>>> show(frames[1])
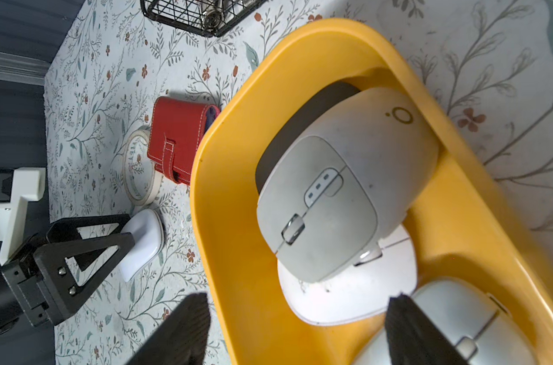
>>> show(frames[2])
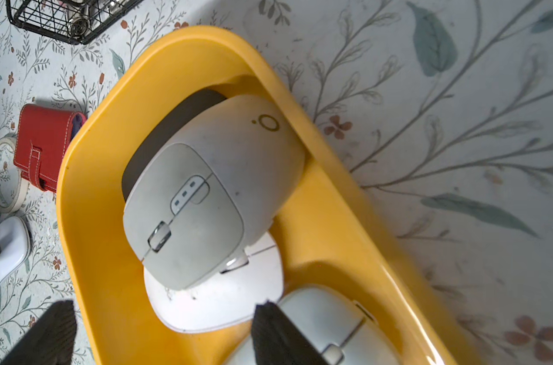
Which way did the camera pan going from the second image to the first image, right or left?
left

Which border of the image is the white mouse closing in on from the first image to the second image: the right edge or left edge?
left edge

